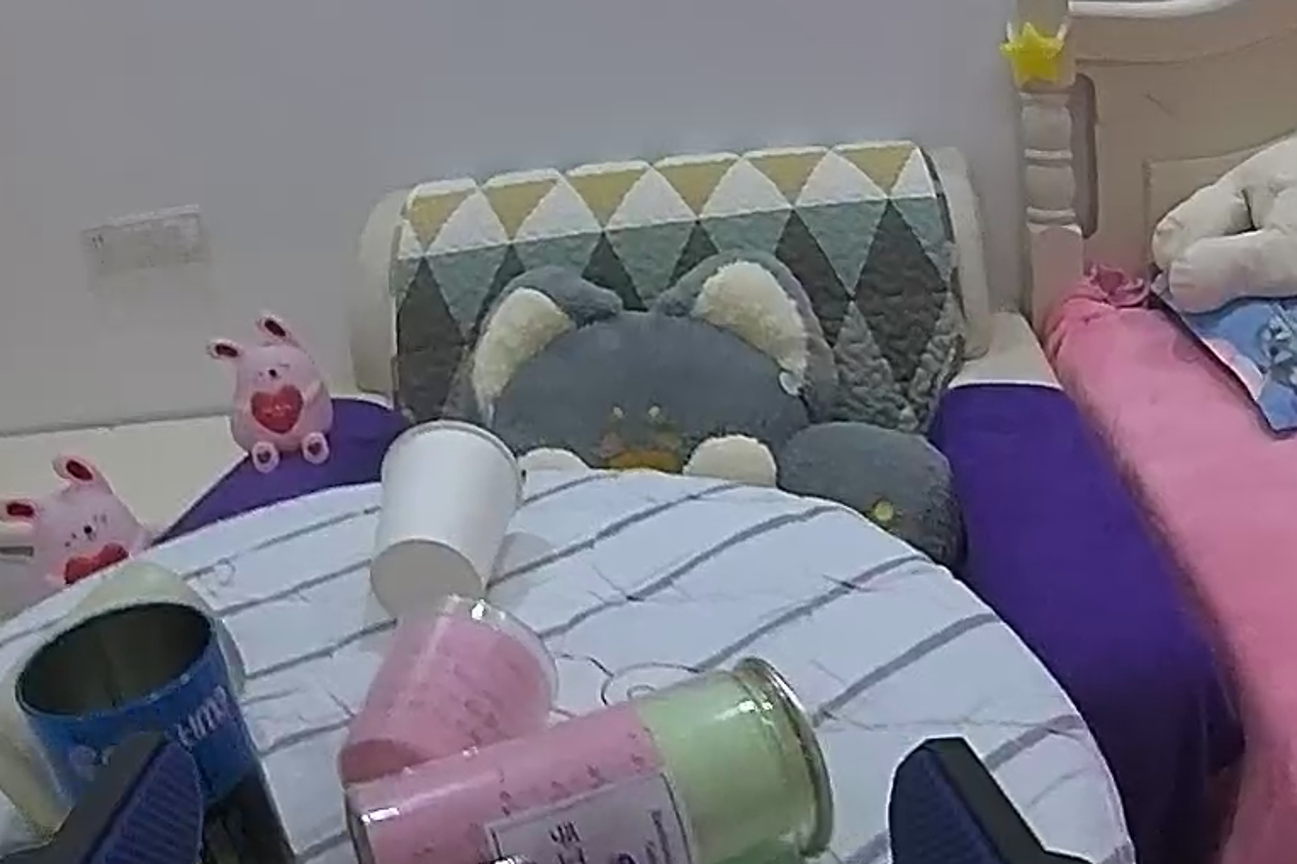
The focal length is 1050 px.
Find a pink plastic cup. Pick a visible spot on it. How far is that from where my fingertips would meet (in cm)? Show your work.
Where the fingertips would meet: pixel (549, 767), depth ≈ 12.9 cm
Pink plastic cup: pixel (469, 674), depth ≈ 34.6 cm
Ahead = object depth - fingertip depth = 34.6 - 12.9 = 21.7 cm
Right of the fingertips ≈ -2.5 cm
Down from the fingertips ≈ 2.9 cm
Total distance = sqrt(ahead^2 + right^2 + down^2) = sqrt(21.7^2 + (-2.5)^2 + 2.9^2) = 22.0 cm
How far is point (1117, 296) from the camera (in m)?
1.12
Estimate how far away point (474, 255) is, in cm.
119.6
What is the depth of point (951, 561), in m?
0.84
